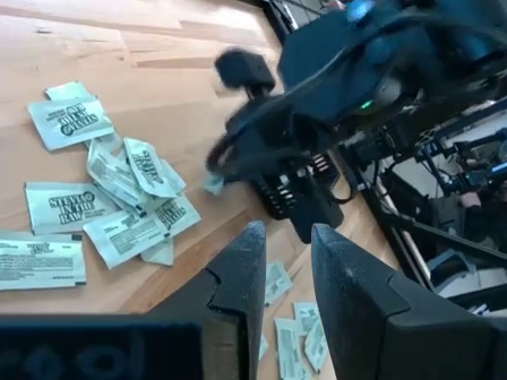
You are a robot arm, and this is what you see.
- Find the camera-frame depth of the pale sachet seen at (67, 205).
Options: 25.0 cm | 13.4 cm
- 25.0 cm
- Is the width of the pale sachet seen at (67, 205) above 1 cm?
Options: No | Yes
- Yes
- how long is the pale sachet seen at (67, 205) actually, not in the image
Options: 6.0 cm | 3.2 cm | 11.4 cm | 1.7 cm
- 6.0 cm
